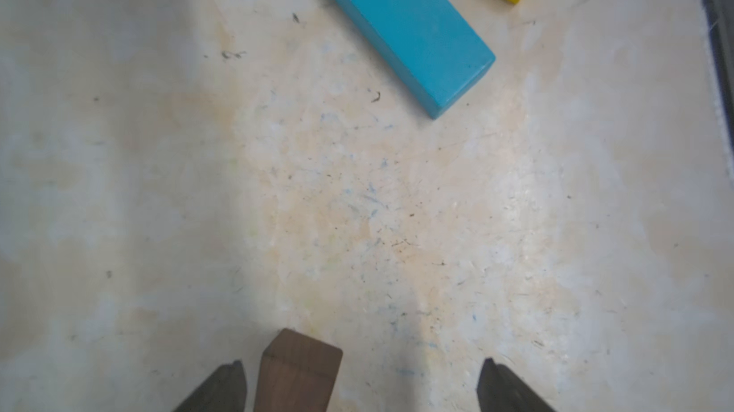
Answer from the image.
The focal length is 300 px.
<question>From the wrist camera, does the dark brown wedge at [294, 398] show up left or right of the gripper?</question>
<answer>left</answer>
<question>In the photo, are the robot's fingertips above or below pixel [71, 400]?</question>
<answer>above</answer>
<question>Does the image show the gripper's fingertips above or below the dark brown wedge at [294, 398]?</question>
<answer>above</answer>
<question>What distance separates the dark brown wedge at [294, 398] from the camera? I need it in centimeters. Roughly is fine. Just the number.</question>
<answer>11</answer>
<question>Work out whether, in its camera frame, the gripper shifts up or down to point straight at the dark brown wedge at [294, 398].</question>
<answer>down</answer>
